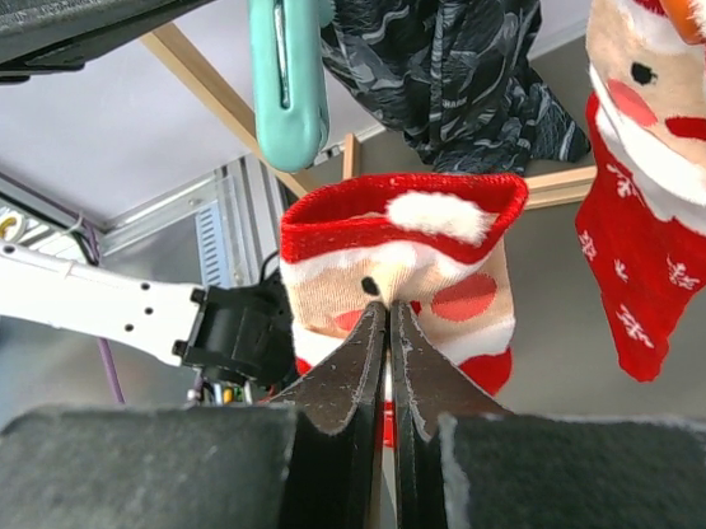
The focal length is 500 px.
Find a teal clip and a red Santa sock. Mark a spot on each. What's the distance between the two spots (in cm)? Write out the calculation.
Teal clip: pixel (290, 4), depth ~ 10.5 cm
Red Santa sock: pixel (415, 238), depth ~ 13.0 cm
Difference in the image plane ~ 5.6 cm
Depth difference = 13.0 - 10.5 = 2.5 cm
Distance = sqrt(difference in the image plane**2 + depth difference**2) = sqrt(5.6**2 + 2.5**2) = 6.1 cm
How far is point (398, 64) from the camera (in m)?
0.375
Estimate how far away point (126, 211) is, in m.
0.723
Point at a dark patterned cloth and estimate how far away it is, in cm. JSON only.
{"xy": [429, 38], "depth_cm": 36.2}
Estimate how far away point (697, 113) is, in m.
0.116
